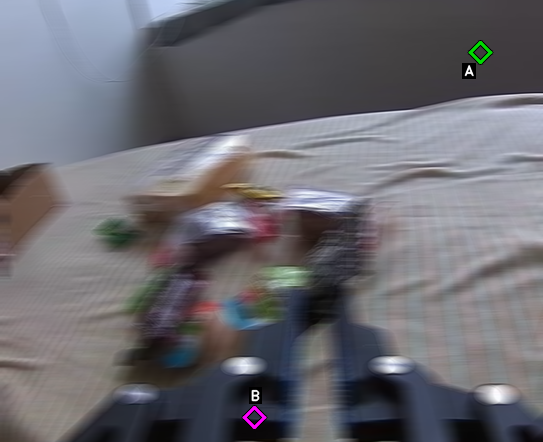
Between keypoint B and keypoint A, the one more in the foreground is keypoint B.
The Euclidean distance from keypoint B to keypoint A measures 83.4 cm.
